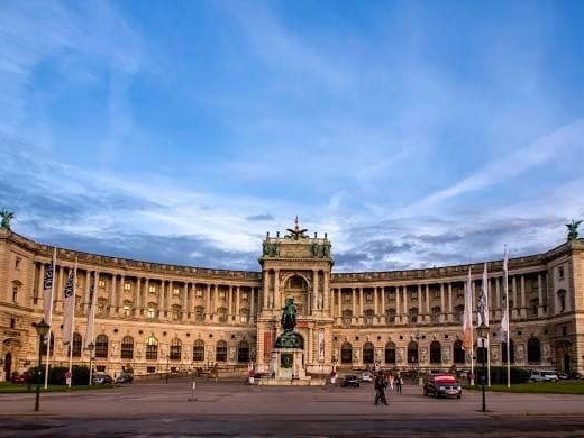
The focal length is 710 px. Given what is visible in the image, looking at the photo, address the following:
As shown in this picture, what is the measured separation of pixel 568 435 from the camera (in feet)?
90.0

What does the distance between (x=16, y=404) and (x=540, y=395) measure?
4096 cm

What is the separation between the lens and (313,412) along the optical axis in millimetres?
39919

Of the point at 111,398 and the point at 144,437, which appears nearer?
the point at 144,437

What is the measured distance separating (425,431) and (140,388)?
55315mm

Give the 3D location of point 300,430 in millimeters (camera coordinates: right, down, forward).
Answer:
(353, 8703, 29073)

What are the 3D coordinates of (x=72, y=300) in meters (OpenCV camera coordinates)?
(-23.53, 8.76, 77.04)

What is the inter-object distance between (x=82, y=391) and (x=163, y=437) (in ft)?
144

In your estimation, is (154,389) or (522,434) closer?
(522,434)

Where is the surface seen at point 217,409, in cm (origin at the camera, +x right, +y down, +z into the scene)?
(-443, 1134, 4233)

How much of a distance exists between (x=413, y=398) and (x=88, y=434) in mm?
35505

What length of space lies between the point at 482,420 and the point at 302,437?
1248 cm

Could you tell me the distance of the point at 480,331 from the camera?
52.5 m

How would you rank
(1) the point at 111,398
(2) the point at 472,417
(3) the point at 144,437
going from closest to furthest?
1. (3) the point at 144,437
2. (2) the point at 472,417
3. (1) the point at 111,398

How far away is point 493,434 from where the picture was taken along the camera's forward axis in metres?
28.0

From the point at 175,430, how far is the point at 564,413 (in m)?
21.7

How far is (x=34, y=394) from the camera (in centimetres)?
5850

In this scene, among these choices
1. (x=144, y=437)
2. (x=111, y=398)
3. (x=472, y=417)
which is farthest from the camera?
(x=111, y=398)

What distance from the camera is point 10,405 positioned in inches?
1725

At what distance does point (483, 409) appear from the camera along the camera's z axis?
133ft

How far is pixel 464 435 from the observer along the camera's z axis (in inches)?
1080

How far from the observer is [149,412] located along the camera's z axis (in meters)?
39.2

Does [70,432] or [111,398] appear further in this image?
[111,398]
